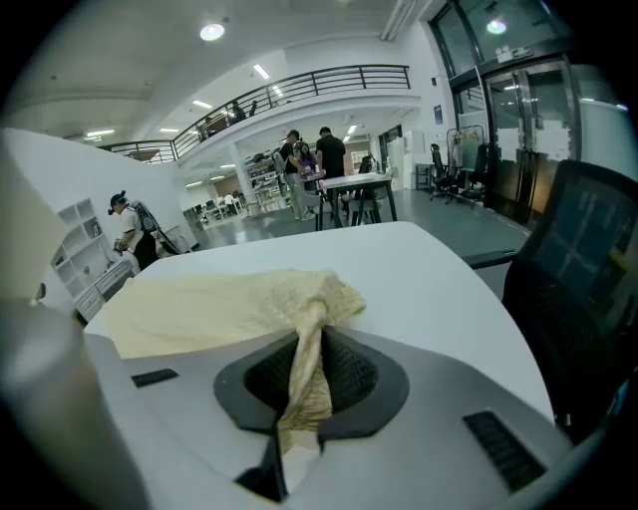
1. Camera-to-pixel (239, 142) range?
approx. 12.6 feet
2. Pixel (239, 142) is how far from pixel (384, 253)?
approx. 18.2 feet
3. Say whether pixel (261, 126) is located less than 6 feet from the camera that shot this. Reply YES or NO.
NO
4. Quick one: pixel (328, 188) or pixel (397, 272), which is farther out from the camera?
pixel (328, 188)
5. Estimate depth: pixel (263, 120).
approx. 10.8 feet
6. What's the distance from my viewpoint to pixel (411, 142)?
approx. 10.9 feet
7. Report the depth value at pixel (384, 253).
approx. 0.9 feet
